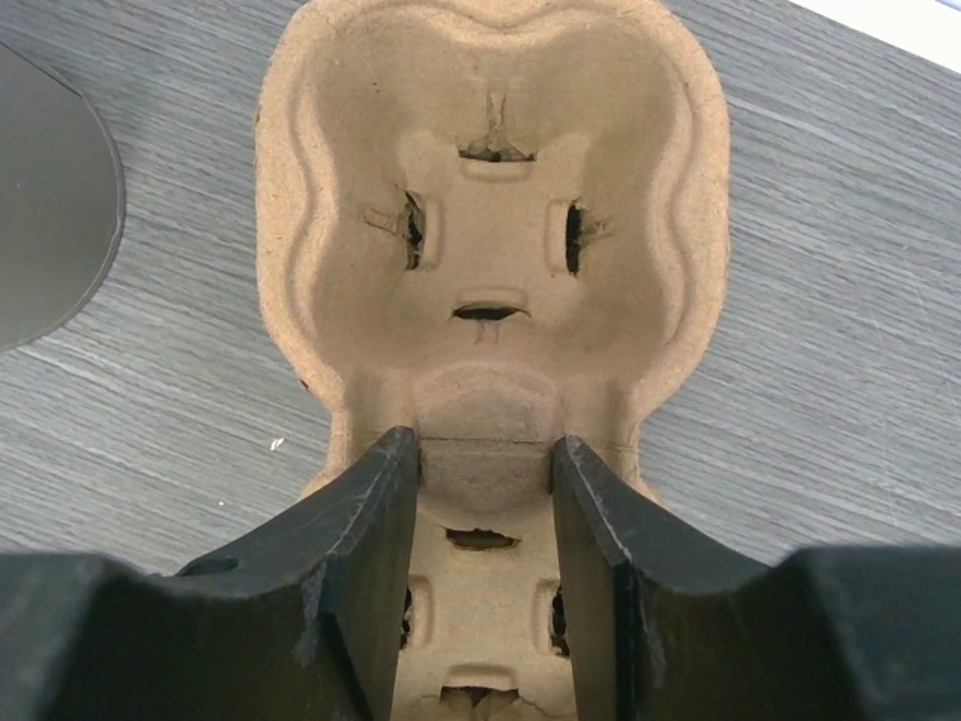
Q1. how far is the brown pulp cup carrier at pixel [493, 135] in front of gripper along the direction its pointing
A1. About 3.3 inches

